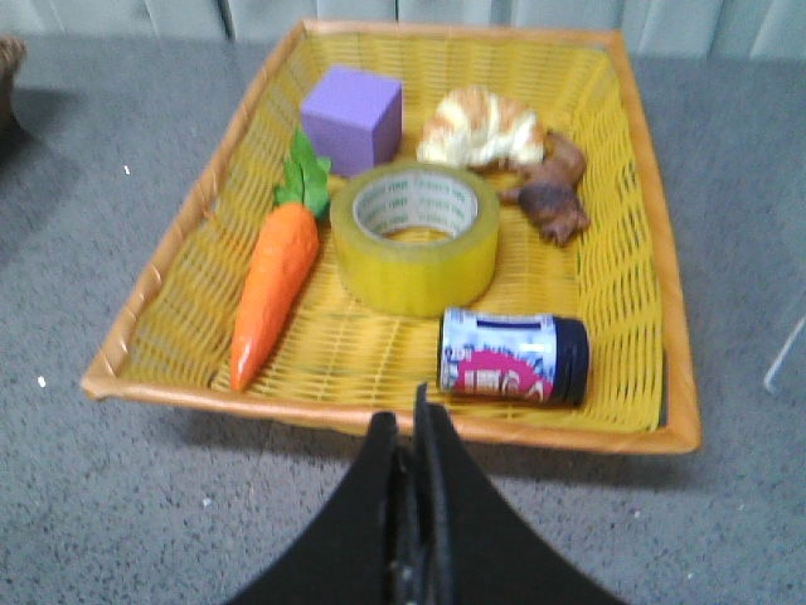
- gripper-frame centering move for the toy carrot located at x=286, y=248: Left 7.8 centimeters, then down 4.6 centimeters
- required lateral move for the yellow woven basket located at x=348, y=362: Left
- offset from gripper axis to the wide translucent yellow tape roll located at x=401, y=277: Left 0.4 centimeters, then down 5.5 centimeters
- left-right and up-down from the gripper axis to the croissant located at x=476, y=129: Right 5.3 centimeters, then up 1.8 centimeters
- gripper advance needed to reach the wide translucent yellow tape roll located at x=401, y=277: 25.5 centimeters
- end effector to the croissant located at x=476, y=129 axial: 38.5 centimeters
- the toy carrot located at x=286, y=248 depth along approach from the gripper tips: 28.6 centimeters
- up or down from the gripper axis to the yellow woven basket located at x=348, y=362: Down
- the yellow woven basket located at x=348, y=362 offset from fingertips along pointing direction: 24.2 centimeters
